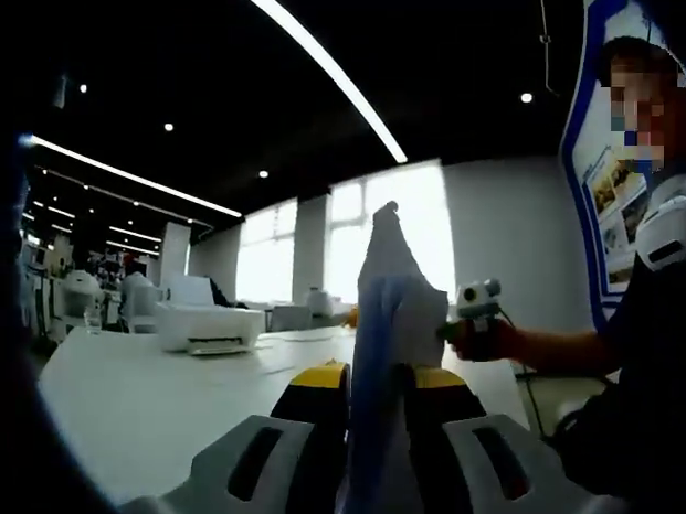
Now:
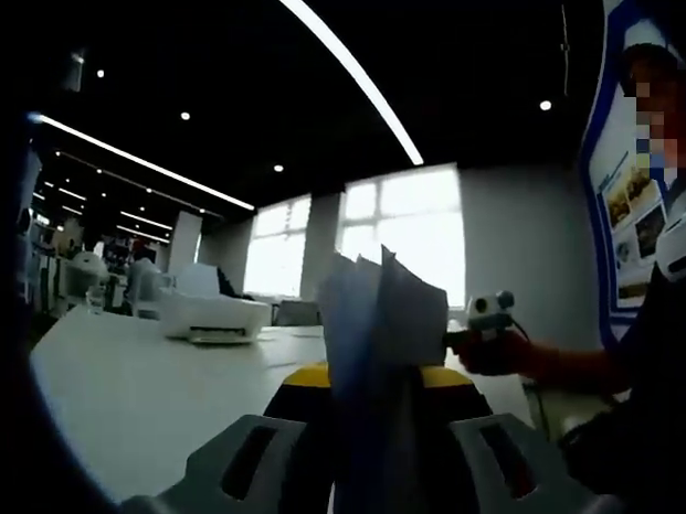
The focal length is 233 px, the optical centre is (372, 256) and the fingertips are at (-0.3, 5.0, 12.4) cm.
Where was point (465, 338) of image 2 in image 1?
[458, 328]
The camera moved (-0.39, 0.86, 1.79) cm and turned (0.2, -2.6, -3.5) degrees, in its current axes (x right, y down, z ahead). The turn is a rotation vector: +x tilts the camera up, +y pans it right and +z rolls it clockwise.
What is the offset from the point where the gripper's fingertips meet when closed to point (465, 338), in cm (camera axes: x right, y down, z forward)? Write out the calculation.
Same point in image 1: (458, 328)
Lens distortion: small
Corrected for the turn = (458, 328) rotated by (-0.2, 2.6, 3.5) degrees = (466, 336)
Shift in y = 336 - 338 = -2 px, too small to triangulate
Depth: about 31.2 cm
Right of the camera: about 13.9 cm
Down from the camera: about 12.1 cm
Offset = (right, down, depth) - fingertips = (13.9, 12.1, 31.2) - (-0.3, 5.0, 12.4) = (14.2, 7.1, 18.8) cm
Is that point where the fingertips would close? no
